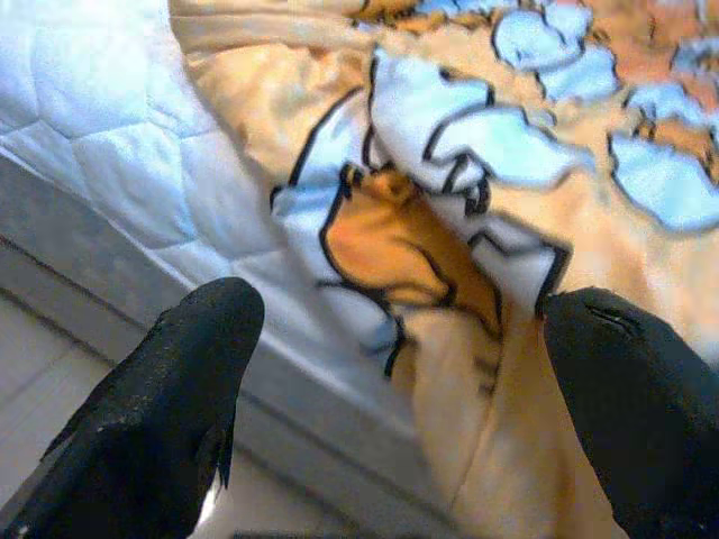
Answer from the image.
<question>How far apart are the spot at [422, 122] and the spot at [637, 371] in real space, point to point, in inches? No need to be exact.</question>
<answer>10</answer>
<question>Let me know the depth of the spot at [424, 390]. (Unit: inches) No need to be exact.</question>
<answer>11</answer>
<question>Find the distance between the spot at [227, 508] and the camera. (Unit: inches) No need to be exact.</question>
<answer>28</answer>
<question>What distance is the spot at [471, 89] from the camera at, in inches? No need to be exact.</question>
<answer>12</answer>
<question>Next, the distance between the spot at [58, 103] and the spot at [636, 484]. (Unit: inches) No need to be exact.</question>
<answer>20</answer>
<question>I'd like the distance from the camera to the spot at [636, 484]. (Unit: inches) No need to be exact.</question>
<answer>3</answer>
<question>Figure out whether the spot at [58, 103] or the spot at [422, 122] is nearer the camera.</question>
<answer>spot at [422, 122]</answer>
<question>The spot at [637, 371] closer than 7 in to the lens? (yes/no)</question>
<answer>Yes</answer>
